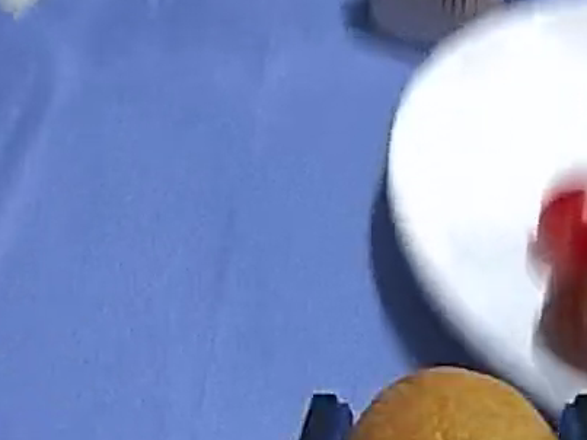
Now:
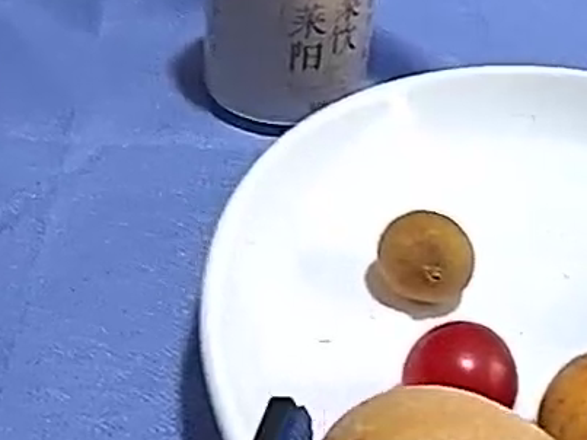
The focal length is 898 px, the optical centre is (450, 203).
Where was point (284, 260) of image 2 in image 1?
[447, 144]
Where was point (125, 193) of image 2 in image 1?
[315, 110]
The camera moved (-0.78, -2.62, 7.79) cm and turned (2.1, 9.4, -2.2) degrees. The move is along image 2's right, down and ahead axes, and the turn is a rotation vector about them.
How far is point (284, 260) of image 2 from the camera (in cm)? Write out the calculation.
Match in image 1: (447, 144)
Lens distortion: small
Without the rotation = (447, 144) rotated by (-2.1, -9.4, 2.2) degrees = (300, 174)
Parallax in y = 174 − 260 = -86 px
Pixels from centre = 174 − 203 = -29 px
Depth = (focal length × move down − pixels from centre × move ahead) / parallax = (898 × (-2.62) − (-29) × 7.79) / (-86) = (-2352.76 − (-225.91)) / (-86) = -2126.85 / (-86) = 24.7 cm
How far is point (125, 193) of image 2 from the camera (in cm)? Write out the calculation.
Match in image 1: (315, 110)
Lens distortion: too large to triangulate
Depth ≈ 29.1 cm
